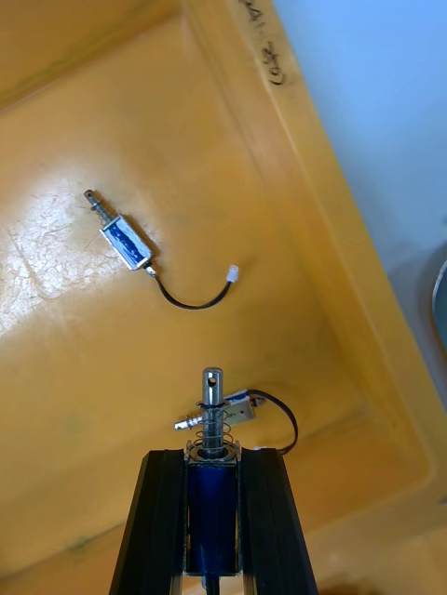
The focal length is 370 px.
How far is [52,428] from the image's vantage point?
0.800ft

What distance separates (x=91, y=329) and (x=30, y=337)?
0.040m

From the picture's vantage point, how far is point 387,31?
20.6 centimetres

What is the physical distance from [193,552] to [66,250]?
0.591 ft

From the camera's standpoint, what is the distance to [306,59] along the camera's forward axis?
0.680 feet

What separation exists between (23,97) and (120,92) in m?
0.055

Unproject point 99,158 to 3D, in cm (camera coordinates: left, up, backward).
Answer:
(6.8, 7.6, -21.3)

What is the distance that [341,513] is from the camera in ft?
0.621

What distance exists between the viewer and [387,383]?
183mm

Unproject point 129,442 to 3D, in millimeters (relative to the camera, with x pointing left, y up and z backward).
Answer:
(58, -105, -247)

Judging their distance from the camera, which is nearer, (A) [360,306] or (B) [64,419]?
(A) [360,306]

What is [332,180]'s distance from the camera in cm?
15.5

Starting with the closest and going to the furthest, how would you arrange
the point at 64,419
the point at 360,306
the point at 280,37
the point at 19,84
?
the point at 280,37 → the point at 360,306 → the point at 19,84 → the point at 64,419

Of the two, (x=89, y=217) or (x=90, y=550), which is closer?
(x=89, y=217)

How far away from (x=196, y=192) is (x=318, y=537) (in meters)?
0.200

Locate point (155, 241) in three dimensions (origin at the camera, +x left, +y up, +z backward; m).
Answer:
(0.036, 0.029, -0.223)

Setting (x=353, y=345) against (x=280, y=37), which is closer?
(x=280, y=37)

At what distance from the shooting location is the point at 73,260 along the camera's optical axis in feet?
0.733

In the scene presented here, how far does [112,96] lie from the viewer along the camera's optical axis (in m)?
0.207

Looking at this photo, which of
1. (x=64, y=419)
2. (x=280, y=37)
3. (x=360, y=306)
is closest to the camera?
(x=280, y=37)

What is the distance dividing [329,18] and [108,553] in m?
0.359

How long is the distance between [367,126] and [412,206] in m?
0.056

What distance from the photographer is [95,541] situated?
257mm
